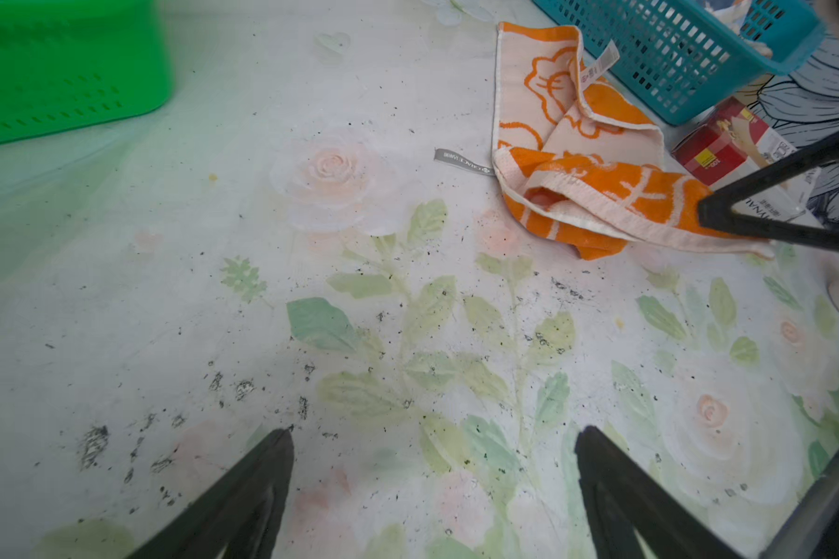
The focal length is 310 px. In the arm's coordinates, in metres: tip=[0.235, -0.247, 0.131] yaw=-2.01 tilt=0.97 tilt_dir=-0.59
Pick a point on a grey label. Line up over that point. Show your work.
Grey label: pixel (445, 156)
Where the gripper would land: (391, 450)
Offset right in the image ≈ 0.037 m
Offset up in the image ≈ 0.233 m
Image right, in the arm's axes = (cos(yaw), sin(yaw)) = (cos(-2.01), sin(-2.01)) = (-0.425, -0.905)
Image up, in the arm's axes = (-sin(yaw), cos(yaw)) = (0.905, -0.425)
Move = offset right * image right + offset up * image up = 0.037 * (-0.425, -0.905) + 0.233 * (0.905, -0.425) = (0.195, -0.133) m
Goal = tip + move = (0.235, -0.247) + (0.195, -0.133) = (0.430, -0.380) m
Distance to move = sqrt(0.195^2 + (-0.133)^2) = 0.236 m
Lined up already (within 0.02 m)? 0.236 >= 0.02, so no
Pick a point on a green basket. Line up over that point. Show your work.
Green basket: pixel (85, 71)
Where the gripper would land: (391, 450)
Offset right in the image ≈ -0.214 m
Offset up in the image ≈ 0.201 m
Image right, in the arm's axes = (cos(yaw), sin(yaw)) = (cos(-2.01), sin(-2.01)) = (-0.425, -0.905)
Image up, in the arm's axes = (-sin(yaw), cos(yaw)) = (0.905, -0.425)
Move = offset right * image right + offset up * image up = -0.214 * (-0.425, -0.905) + 0.201 * (0.905, -0.425) = (0.273, 0.108) m
Goal = tip + move = (0.235, -0.247) + (0.273, 0.108) = (0.508, -0.139) m
Distance to move = sqrt(0.273^2 + 0.108^2) = 0.294 m
Lined up already (within 0.02 m)? 0.294 >= 0.02, so no
